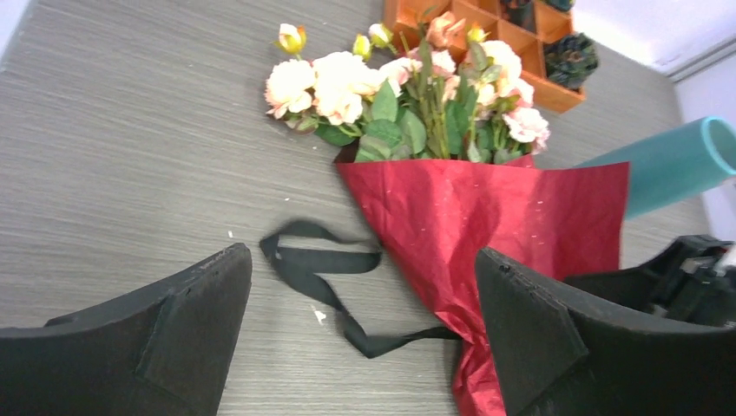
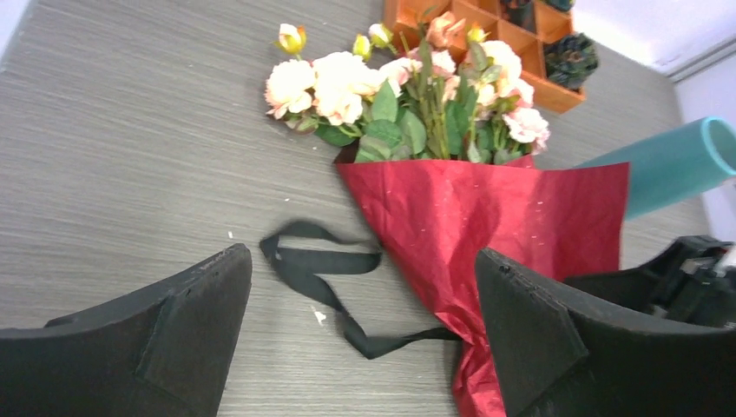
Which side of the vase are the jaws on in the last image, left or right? left
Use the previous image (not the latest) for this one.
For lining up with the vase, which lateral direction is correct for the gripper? right
